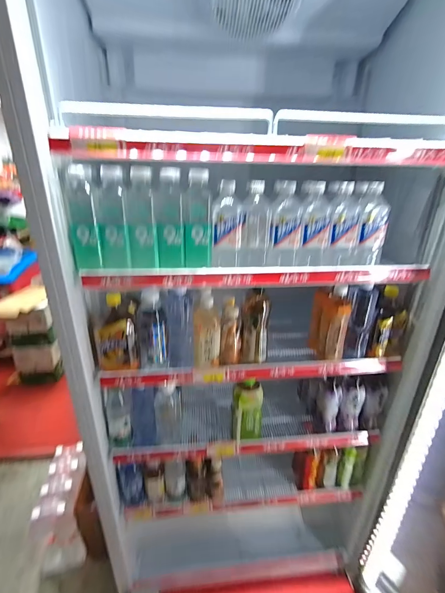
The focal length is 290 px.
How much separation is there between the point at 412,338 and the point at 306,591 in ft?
3.458

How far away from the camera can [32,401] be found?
2.377 meters

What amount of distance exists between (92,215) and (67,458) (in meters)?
1.325

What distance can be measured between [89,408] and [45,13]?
78.1 centimetres

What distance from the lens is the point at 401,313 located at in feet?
2.344

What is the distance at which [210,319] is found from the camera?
67.8 cm

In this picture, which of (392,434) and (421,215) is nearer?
(421,215)

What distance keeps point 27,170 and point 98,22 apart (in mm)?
523

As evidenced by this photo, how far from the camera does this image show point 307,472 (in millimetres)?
920

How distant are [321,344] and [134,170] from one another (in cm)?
60.4

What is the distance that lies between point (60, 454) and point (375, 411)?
1427mm

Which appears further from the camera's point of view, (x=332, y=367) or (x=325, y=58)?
(x=325, y=58)

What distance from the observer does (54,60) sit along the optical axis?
0.534 m

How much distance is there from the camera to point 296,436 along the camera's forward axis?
86.4cm

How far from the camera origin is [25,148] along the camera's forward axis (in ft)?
1.566

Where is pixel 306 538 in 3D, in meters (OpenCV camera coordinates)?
(0.324, 0.936, 1.107)

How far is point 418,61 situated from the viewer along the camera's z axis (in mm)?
686

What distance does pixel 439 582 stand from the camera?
4.048 ft

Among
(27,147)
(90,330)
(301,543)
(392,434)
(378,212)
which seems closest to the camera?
(27,147)

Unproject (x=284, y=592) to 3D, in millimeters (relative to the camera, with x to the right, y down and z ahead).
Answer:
(231, 1096, 1062)

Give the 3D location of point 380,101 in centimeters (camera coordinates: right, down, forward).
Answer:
(45.5, -56.1, 82.5)

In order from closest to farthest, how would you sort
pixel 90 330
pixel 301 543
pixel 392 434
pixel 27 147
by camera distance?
1. pixel 27 147
2. pixel 90 330
3. pixel 392 434
4. pixel 301 543

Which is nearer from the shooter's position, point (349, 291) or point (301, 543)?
point (349, 291)
